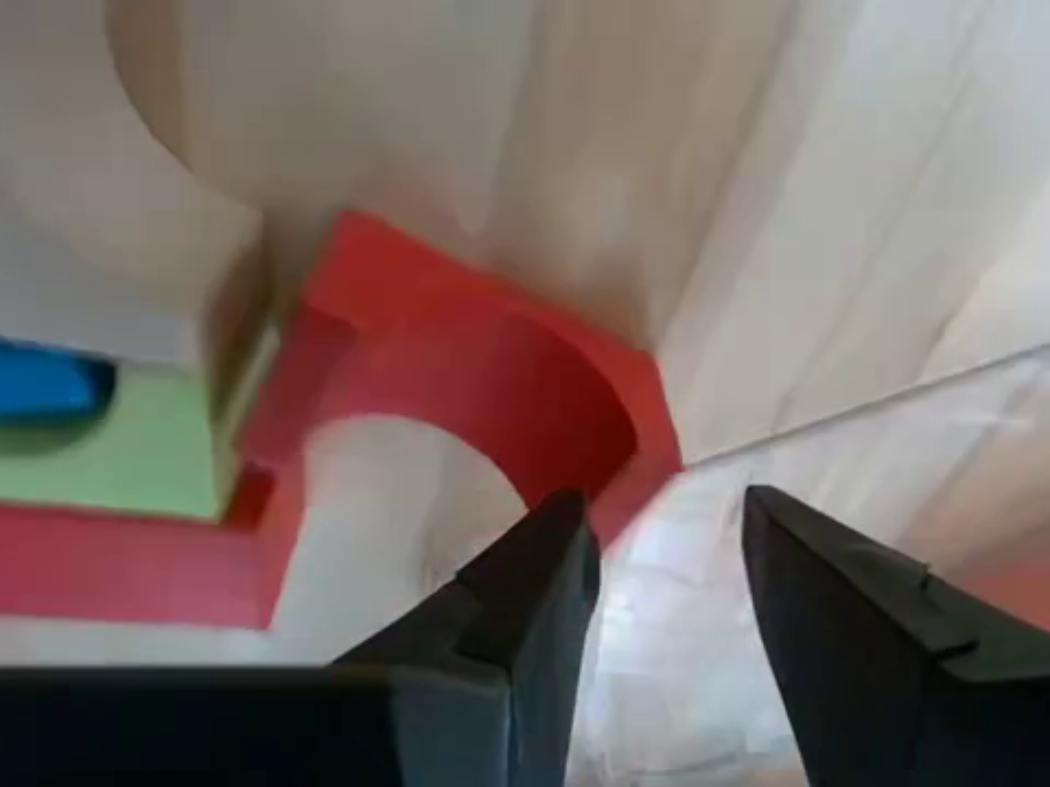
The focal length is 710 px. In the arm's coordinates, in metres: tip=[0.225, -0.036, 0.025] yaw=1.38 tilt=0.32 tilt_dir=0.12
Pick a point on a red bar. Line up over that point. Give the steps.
Red bar: at (68, 556)
Spot straight below the gripper: (662, 470)
Offset right in the image ≈ -0.098 m
Offset up in the image ≈ -0.010 m
Image right, in the arm's axes = (cos(yaw), sin(yaw)) = (cos(1.38), sin(1.38)) = (0.190, 0.982)
Image up, in the arm's axes = (-sin(yaw), cos(yaw)) = (-0.982, 0.190)
Move = offset right · image right + offset up · image up = -0.098 · (0.190, 0.982) + (-0.010) · (-0.982, 0.190) = (-0.009, -0.098) m
Goal = tip + move = (0.225, -0.036) + (-0.009, -0.098) = (0.216, -0.134) m
Distance to move = √((-0.009)² + (-0.098)²) = 0.098 m
Lined up already (within 0.02 m)? 0.098 ≥ 0.02, so no
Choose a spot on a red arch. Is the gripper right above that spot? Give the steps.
Red arch: at (469, 359)
Spot straight below the gripper: (662, 470)
Offset right in the image ≈ -0.032 m
Offset up in the image ≈ 0.011 m
Image right, in the arm's axes = (cos(yaw), sin(yaw)) = (cos(1.38), sin(1.38)) = (0.190, 0.982)
Image up, in the arm's axes = (-sin(yaw), cos(yaw)) = (-0.982, 0.190)
Move = offset right · image right + offset up · image up = -0.032 · (0.190, 0.982) + 0.011 · (-0.982, 0.190) = (-0.017, -0.029) m
Goal = tip + move = (0.225, -0.036) + (-0.017, -0.029) = (0.208, -0.065) m
Distance to move = √((-0.017)² + (-0.029)²) = 0.034 m
Lined up (within 0.02 m)? 0.034 ≥ 0.02, so no
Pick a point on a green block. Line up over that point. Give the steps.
Green block: at (95, 447)
Spot straight below the gripper: (662, 470)
Offset right in the image ≈ -0.086 m
Offset up in the image ≈ 0.012 m
Image right, in the arm's axes = (cos(yaw), sin(yaw)) = (cos(1.38), sin(1.38)) = (0.190, 0.982)
Image up, in the arm's axes = (-sin(yaw), cos(yaw)) = (-0.982, 0.190)
Move = offset right · image right + offset up · image up = -0.086 · (0.190, 0.982) + 0.012 · (-0.982, 0.190) = (-0.028, -0.082) m
Goal = tip + move = (0.225, -0.036) + (-0.028, -0.082) = (0.197, -0.118) m
Distance to move = √((-0.028)² + (-0.082)²) = 0.087 m
Lined up already (within 0.02 m)? 0.087 ≥ 0.02, so no
